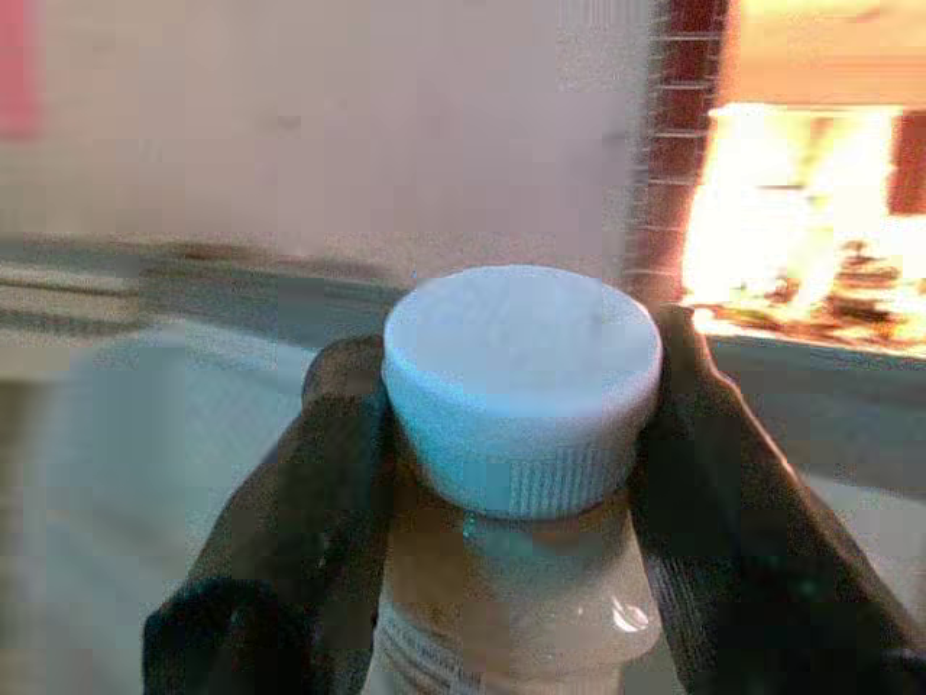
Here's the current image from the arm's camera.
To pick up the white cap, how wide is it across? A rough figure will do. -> 3 cm.
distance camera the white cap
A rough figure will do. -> 7 cm.
